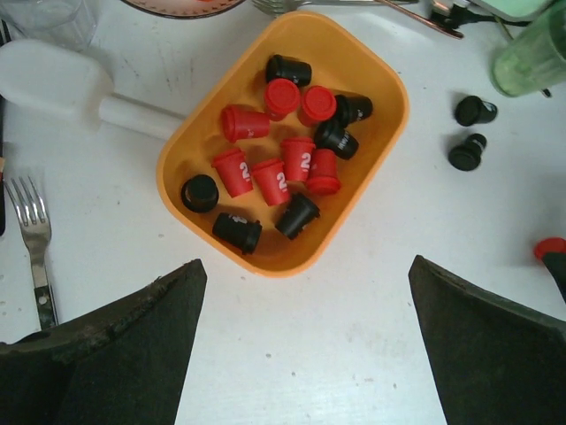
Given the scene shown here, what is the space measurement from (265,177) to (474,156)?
24.3 cm

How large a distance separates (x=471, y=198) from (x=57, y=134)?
46.1cm

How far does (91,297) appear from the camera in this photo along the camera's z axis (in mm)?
321

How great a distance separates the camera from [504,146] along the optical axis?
17.39 inches

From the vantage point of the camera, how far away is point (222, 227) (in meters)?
0.327

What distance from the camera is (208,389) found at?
13.09 inches

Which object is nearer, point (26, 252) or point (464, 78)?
point (26, 252)

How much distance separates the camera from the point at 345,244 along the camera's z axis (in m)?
0.380

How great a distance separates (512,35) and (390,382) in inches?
18.41

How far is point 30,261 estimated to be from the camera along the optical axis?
31.2 cm

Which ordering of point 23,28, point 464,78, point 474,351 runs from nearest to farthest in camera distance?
1. point 474,351
2. point 23,28
3. point 464,78

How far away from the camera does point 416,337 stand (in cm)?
38.4

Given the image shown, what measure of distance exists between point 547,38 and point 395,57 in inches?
6.09

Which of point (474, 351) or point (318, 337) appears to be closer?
point (474, 351)

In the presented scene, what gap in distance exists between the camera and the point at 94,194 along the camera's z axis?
332mm

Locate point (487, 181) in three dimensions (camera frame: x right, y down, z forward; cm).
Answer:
(25.5, -4.0, 42.9)

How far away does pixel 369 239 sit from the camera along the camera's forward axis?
0.387 meters

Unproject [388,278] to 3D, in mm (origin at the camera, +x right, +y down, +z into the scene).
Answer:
(117, 72, 386)

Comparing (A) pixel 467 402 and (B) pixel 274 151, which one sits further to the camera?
(B) pixel 274 151

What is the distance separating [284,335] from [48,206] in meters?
0.260

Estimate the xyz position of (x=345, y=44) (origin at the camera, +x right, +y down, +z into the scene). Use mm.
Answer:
(64, -175, 356)

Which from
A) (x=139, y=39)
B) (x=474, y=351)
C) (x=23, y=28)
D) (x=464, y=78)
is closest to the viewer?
(x=474, y=351)

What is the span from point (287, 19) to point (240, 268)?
9.70 inches
